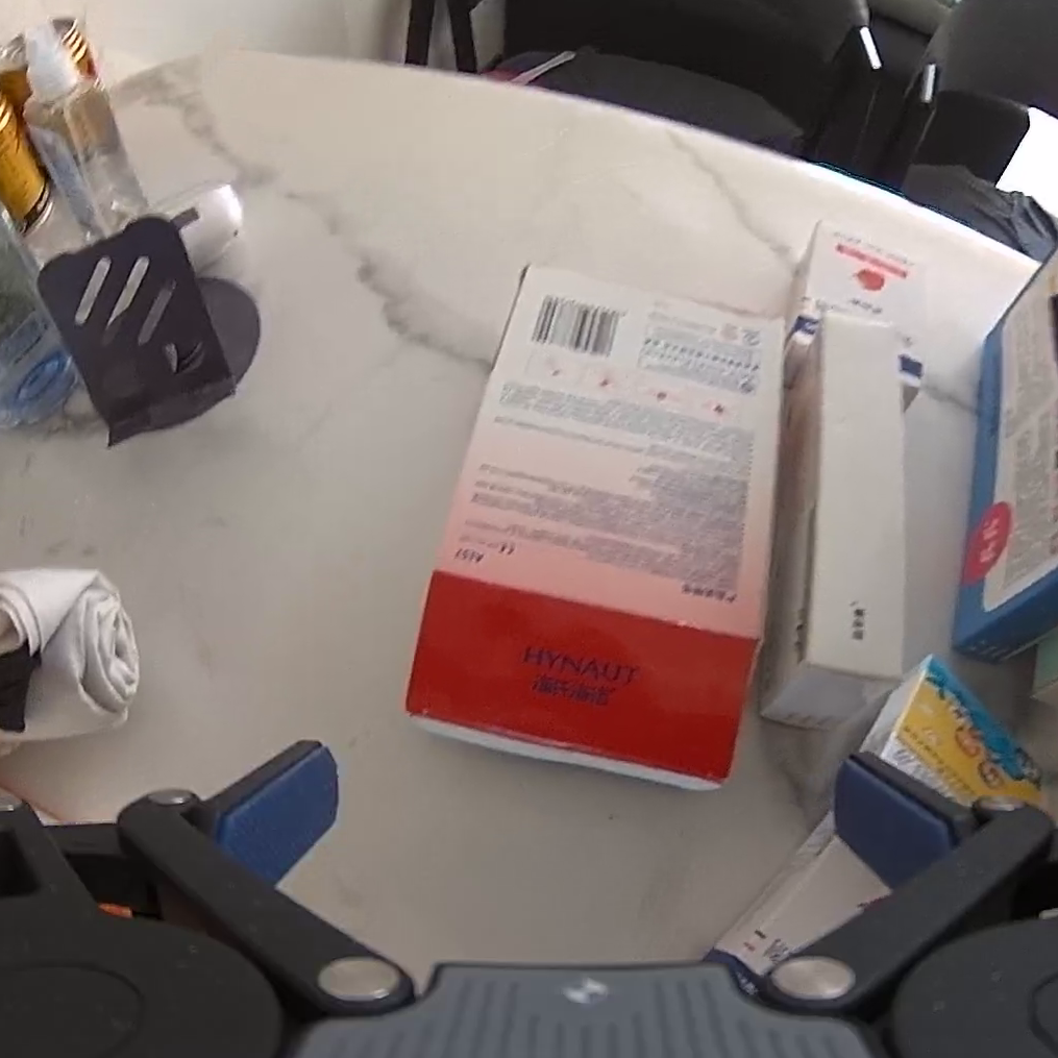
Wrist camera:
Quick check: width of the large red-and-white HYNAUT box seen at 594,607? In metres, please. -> ~0.100 m
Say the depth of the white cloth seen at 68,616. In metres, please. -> ~0.206 m
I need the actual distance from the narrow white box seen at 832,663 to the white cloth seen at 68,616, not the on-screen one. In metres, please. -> ~0.232 m
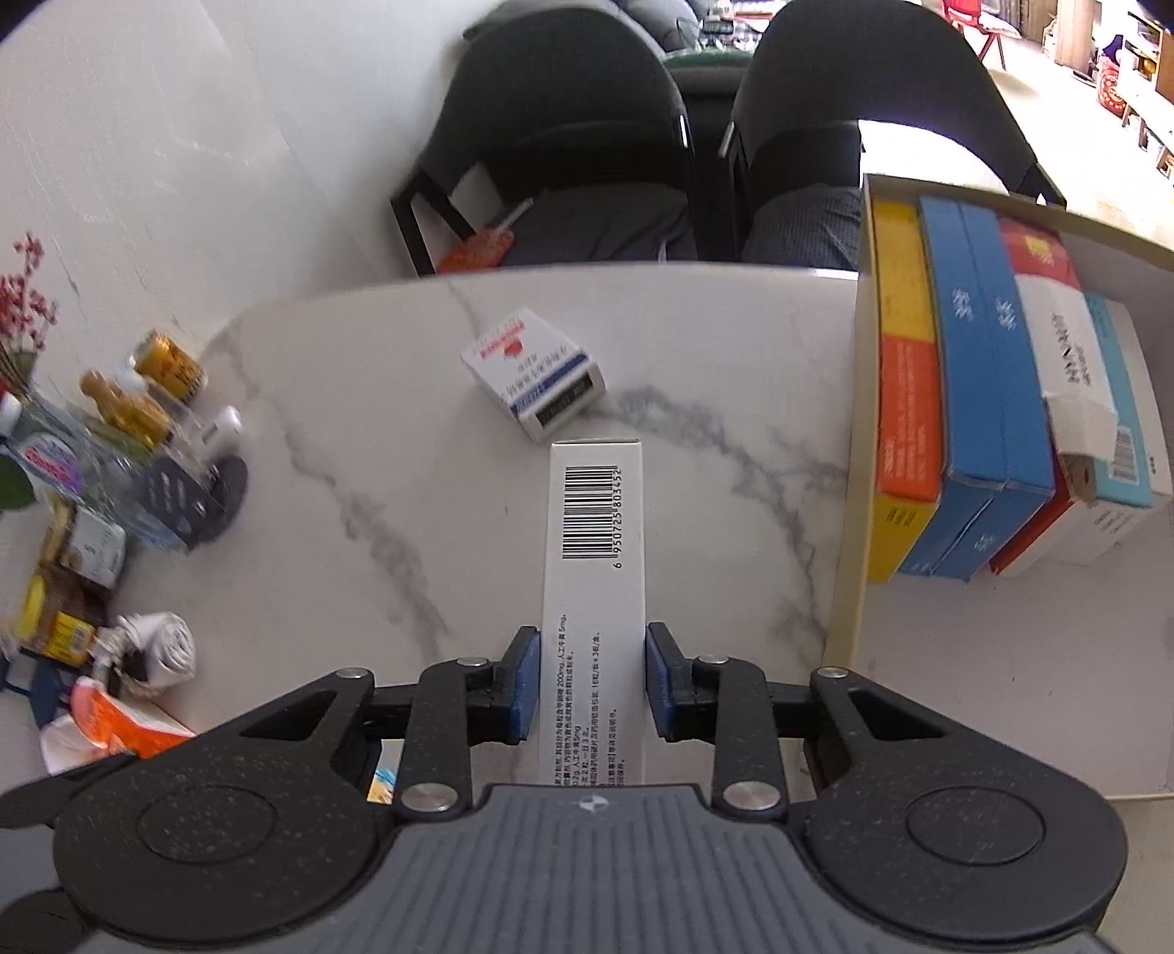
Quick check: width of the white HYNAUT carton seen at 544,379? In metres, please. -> ~0.060 m
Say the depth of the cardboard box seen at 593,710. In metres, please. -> ~0.123 m
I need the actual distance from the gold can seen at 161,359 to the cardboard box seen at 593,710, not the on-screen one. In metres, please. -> ~0.614 m
